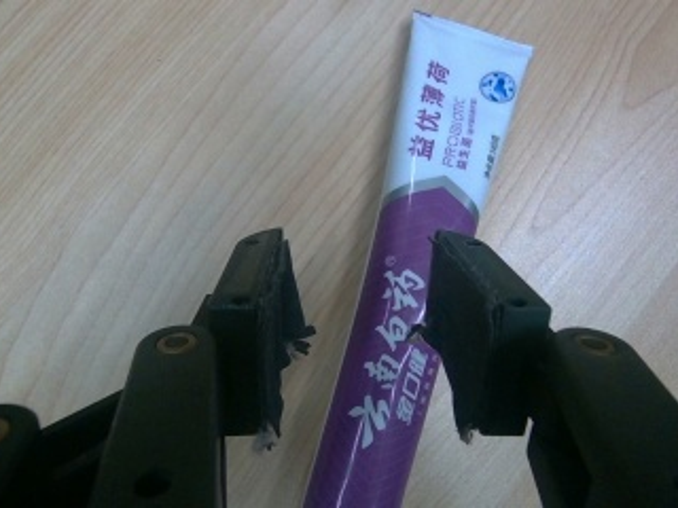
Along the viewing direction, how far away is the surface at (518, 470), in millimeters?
About 160 mm.
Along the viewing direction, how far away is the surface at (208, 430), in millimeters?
About 54 mm.
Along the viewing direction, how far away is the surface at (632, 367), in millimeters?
About 66 mm.
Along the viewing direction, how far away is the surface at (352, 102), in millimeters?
About 172 mm.
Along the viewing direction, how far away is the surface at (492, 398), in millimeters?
About 77 mm.
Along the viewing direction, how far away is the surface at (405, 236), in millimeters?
About 146 mm.
